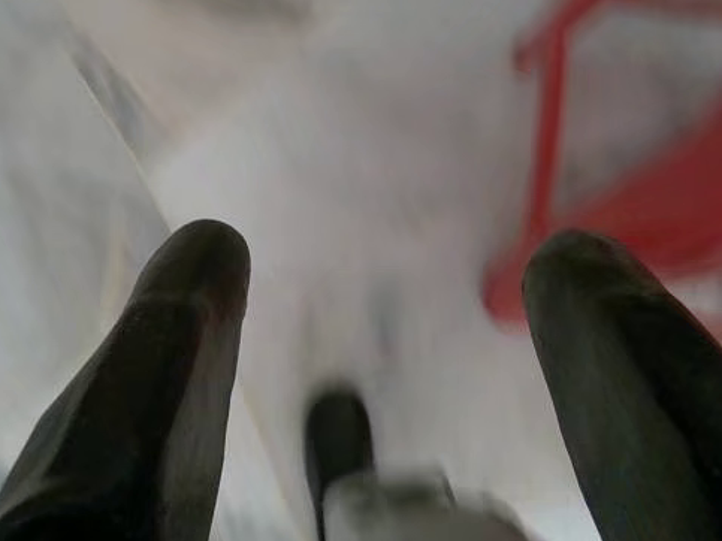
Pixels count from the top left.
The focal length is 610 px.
Input: depth from camera for the spot at <257, 123>
Output: ~697 mm
Input: From where this photo was taken, how far away is the spot at <606, 383>?
Output: ~76 mm
Input: I'm wondering how far the spot at <105, 281> is from the spot at <606, 383>.
Output: ~675 mm
Input: Distance of the spot at <11, 407> from camera < 2000 mm?
Output: yep
Input: Measure how far the spot at <284, 247> and the spot at <11, 407> are from each other.
Output: ~348 mm
Input: How far is the spot at <331, 410> from me, looking through this camera?
Output: ~631 mm
Input: I want to know how far the spot at <105, 281> is from the camera.
Output: ~672 mm
